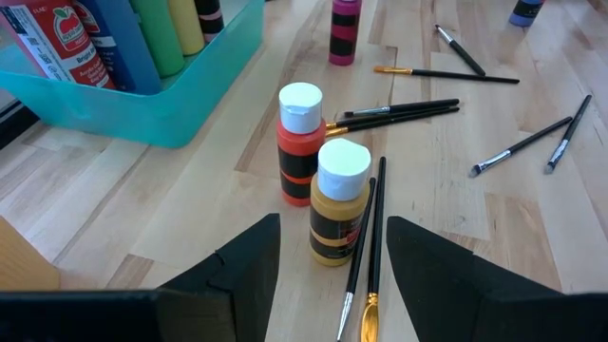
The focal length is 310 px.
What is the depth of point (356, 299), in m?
0.21
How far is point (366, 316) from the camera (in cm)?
20.3
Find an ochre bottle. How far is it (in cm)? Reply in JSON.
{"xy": [338, 185], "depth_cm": 16.1}
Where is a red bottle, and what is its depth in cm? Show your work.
Location: (49, 34)
Edge pixels: (31, 58), (83, 30)
Apparent size = √((83 − 31)² + (58 − 30)²) = 59 px
True size ≈ 4.7 cm
Depth = focal length × true size / apparent size = 310 × 4.7 / 59 = 24.7 cm
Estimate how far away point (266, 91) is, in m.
0.34
